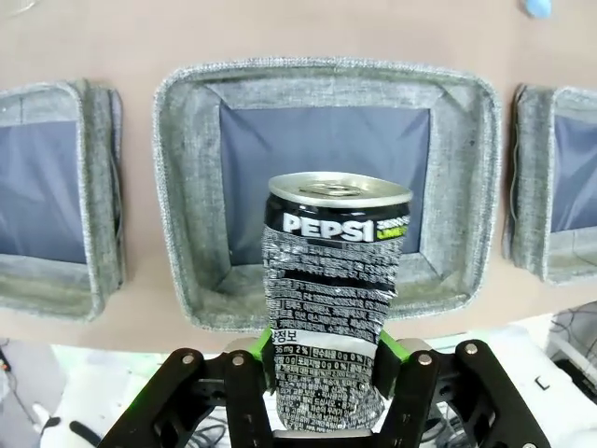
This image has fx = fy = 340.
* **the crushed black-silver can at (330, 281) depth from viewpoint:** 100 mm
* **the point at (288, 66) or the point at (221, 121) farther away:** the point at (221, 121)
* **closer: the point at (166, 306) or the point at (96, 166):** the point at (96, 166)
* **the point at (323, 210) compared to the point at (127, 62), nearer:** the point at (323, 210)
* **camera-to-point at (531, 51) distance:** 299 mm
